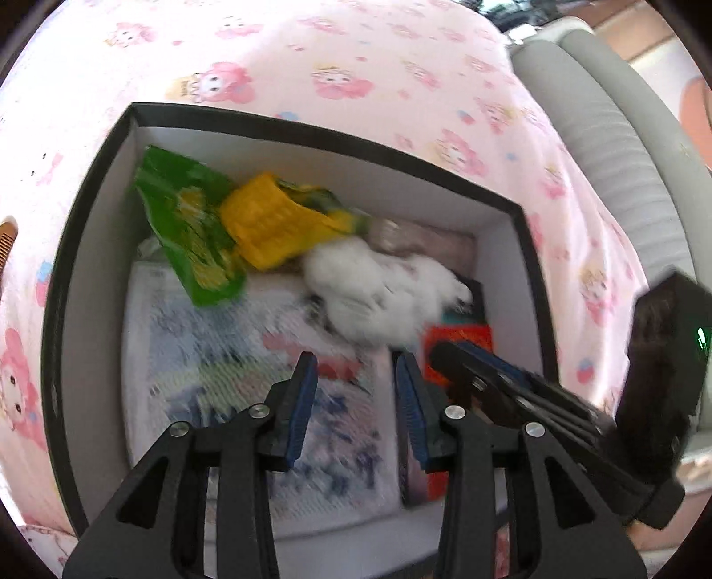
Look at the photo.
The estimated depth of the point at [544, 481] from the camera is 4.5cm.
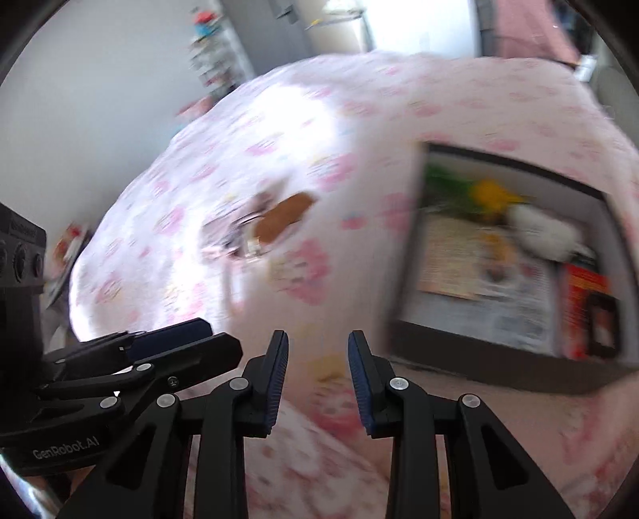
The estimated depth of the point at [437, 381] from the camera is 21.5cm.
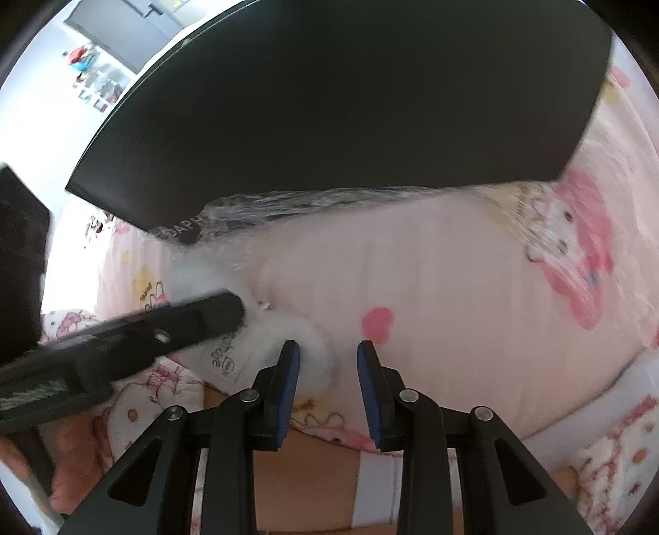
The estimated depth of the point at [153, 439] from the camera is 5.2cm.
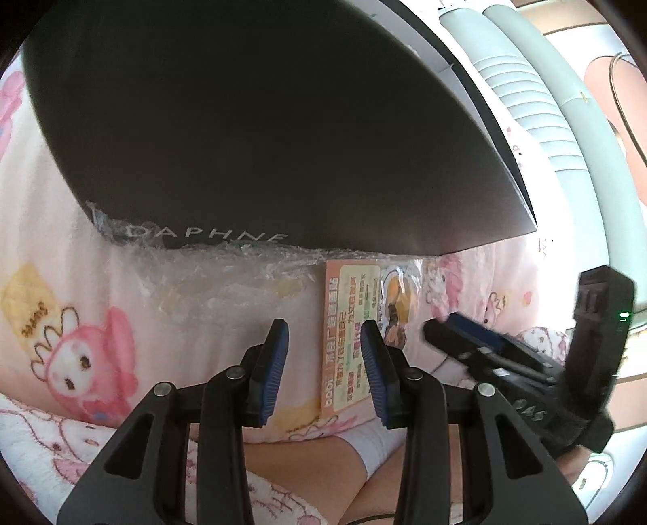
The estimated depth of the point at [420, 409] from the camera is 6.2cm.
